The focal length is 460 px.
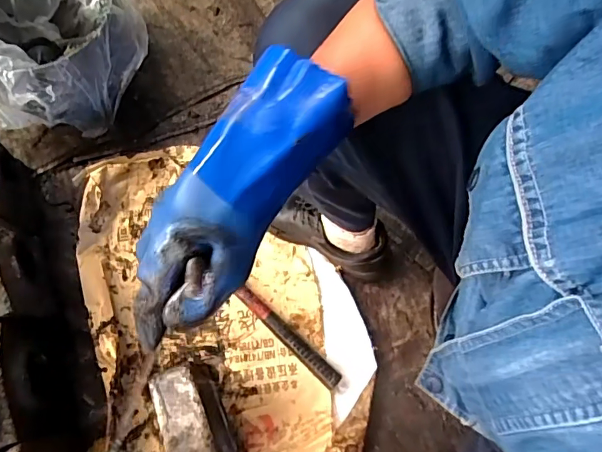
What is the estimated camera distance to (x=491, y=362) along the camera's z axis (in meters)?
0.317

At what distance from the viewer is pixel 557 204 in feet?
0.878

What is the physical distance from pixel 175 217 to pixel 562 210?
0.224 m

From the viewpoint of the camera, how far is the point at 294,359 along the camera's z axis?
30.91 inches

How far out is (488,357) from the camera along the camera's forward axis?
1.054 feet

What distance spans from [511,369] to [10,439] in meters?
0.588

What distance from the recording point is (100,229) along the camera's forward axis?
78.0 cm

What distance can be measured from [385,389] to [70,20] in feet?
3.009

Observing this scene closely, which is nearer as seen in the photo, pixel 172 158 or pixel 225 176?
pixel 225 176

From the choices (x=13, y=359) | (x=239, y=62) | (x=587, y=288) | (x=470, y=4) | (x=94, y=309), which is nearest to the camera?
(x=587, y=288)

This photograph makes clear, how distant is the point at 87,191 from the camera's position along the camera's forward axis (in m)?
0.759

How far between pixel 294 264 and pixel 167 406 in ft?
1.103

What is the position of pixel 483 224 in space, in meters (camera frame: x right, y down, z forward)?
(0.100, -0.002, 0.291)

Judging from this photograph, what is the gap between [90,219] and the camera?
765 mm

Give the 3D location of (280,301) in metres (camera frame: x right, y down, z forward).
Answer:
(-0.043, 0.128, 0.812)

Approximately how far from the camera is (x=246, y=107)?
0.331m

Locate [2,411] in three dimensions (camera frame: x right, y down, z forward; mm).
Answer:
(-387, 242, 552)

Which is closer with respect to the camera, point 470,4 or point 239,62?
point 470,4

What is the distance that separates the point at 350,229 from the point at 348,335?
0.654 ft

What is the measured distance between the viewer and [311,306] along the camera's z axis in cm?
81.4

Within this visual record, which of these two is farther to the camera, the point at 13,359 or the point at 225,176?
the point at 13,359

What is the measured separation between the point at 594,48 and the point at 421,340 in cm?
63.1

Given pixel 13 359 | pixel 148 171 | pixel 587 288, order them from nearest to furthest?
pixel 587 288 → pixel 13 359 → pixel 148 171
